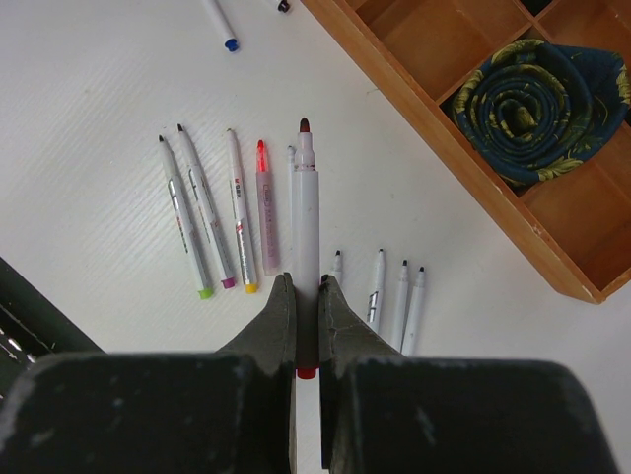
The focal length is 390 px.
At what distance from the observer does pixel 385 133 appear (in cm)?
30.0

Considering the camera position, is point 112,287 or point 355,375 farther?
point 112,287

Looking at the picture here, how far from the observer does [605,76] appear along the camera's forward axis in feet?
0.76

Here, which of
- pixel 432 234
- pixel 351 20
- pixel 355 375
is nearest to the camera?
pixel 355 375

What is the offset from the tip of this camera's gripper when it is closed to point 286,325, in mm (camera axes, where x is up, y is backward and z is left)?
(-4, 55, 5)

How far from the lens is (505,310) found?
302 mm

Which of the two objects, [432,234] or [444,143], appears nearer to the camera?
[444,143]

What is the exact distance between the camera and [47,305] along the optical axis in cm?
31.9

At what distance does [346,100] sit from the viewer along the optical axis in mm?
300

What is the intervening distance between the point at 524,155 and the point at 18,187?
0.39m

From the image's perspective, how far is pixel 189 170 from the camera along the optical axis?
0.30 metres

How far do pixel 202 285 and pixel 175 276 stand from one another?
2.7cm

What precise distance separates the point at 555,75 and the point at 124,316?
36.2 centimetres

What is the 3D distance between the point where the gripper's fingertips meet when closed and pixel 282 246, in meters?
0.16

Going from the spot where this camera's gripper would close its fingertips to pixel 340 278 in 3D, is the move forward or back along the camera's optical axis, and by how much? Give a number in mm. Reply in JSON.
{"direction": "forward", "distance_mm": 155}

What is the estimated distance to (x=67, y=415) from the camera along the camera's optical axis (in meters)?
0.03

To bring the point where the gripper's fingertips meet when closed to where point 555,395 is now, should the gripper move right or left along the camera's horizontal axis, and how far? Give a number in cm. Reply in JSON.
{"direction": "right", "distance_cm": 2.2}

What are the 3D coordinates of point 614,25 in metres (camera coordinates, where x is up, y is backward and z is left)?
(0.160, -0.287, -0.225)

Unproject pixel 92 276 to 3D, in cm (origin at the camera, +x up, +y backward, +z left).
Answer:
(-3.1, -31.3, 18.3)

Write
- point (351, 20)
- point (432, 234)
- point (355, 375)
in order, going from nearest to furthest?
point (355, 375)
point (351, 20)
point (432, 234)

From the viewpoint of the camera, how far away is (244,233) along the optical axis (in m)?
0.30

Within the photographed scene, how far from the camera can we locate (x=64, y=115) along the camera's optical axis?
308mm

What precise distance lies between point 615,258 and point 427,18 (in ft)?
0.74

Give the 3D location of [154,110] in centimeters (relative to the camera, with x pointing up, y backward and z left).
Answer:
(10.2, -30.5, 12.9)

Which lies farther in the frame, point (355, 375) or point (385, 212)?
point (385, 212)

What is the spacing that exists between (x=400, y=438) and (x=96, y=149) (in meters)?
0.34

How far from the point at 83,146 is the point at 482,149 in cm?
30.1
